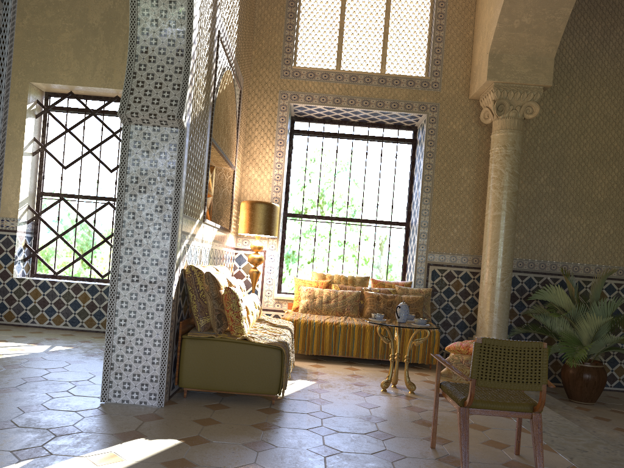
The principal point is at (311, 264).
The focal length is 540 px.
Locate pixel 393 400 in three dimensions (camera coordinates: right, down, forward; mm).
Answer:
(1084, 1811, 7189)

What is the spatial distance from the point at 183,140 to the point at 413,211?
6.74 meters

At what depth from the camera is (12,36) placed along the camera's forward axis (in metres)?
2.54

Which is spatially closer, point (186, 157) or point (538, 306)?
point (186, 157)

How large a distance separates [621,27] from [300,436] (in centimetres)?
1081

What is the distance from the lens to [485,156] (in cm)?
1102

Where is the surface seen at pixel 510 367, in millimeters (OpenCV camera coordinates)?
(1682, 871, 4560)

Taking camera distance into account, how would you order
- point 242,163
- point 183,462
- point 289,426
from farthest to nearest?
point 242,163 → point 289,426 → point 183,462

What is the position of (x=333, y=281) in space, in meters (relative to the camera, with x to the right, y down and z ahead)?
(0.43, 0.34, 10.71)

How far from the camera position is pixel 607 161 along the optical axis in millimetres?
11019

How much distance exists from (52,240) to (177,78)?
6.86m

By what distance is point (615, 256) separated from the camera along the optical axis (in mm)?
11026

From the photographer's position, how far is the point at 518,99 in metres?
10.0

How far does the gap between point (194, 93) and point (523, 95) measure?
6526 millimetres

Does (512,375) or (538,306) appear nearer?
(512,375)

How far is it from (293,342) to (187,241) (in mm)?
2367

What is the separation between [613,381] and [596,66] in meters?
6.45

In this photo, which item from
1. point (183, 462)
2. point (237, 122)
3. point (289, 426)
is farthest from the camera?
point (237, 122)

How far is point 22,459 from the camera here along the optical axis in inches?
167

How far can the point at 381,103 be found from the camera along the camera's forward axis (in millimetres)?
11007

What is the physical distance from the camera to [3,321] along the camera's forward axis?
35.9ft

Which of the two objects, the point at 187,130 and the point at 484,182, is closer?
the point at 187,130

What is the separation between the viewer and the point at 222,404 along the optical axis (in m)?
6.32
